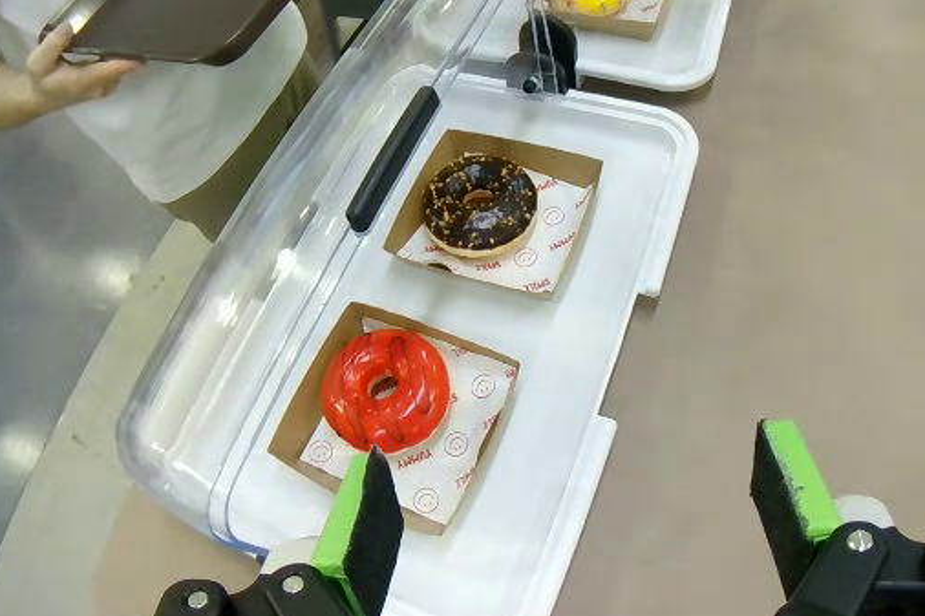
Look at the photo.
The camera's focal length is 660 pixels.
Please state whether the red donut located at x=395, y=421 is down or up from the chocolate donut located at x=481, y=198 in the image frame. Down
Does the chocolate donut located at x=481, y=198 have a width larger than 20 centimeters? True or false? False
